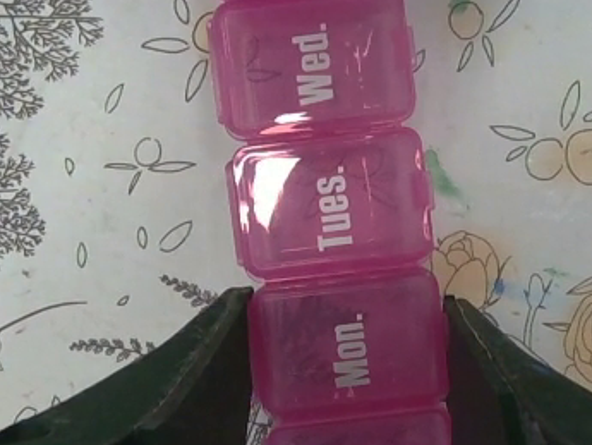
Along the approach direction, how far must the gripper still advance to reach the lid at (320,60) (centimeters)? 2.9
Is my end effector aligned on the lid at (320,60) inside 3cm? no
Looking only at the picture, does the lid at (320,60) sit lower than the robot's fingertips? no
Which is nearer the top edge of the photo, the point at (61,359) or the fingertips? the fingertips
